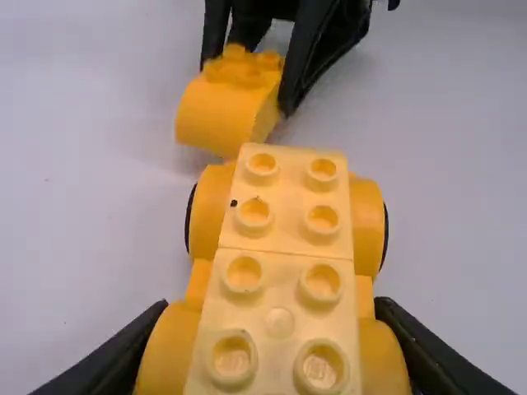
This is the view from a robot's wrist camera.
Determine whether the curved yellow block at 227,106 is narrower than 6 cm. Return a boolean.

True

